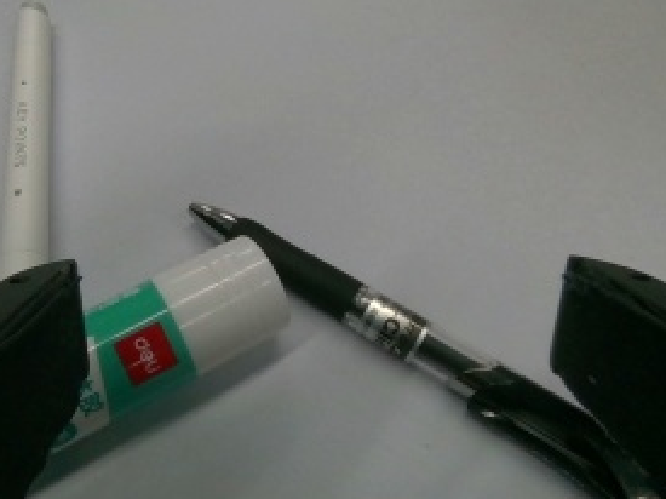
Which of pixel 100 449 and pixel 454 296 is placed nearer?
pixel 100 449

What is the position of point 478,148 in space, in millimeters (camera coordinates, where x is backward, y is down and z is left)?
(-187, -34, -49)

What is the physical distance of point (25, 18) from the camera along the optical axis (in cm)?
18.2

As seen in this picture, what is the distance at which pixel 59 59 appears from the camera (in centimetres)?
18.8

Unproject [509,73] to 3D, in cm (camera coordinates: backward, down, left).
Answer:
(-21.3, -6.8, -6.7)

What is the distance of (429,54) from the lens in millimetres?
214

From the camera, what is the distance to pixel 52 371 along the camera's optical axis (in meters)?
0.071

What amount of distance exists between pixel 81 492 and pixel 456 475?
0.280 ft

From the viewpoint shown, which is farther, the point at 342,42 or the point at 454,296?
the point at 342,42

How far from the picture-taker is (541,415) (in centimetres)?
13.0

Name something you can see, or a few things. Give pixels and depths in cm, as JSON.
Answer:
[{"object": "black pen", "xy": [381, 323], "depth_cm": 13.5}, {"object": "white tube", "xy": [27, 141], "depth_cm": 14.9}, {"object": "glue stick", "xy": [175, 333], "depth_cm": 10.9}]

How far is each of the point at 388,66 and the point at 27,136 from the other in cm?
13.2

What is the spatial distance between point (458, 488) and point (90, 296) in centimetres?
10.4

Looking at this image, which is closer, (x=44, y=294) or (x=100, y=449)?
(x=44, y=294)

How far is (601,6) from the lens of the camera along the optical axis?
0.247m

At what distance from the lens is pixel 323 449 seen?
0.407 ft

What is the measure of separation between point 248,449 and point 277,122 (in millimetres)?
110

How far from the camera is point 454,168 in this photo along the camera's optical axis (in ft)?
0.592
